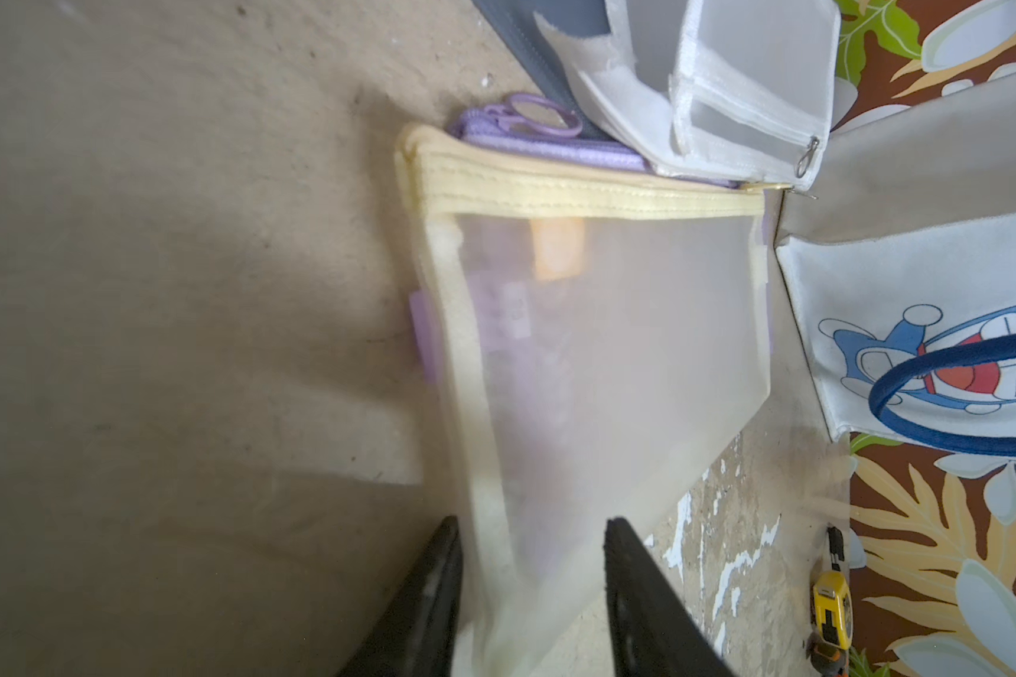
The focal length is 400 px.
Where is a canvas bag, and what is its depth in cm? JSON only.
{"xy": [940, 252], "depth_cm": 28.1}
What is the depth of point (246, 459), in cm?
6.8
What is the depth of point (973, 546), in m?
0.55
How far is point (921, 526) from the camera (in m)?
0.59
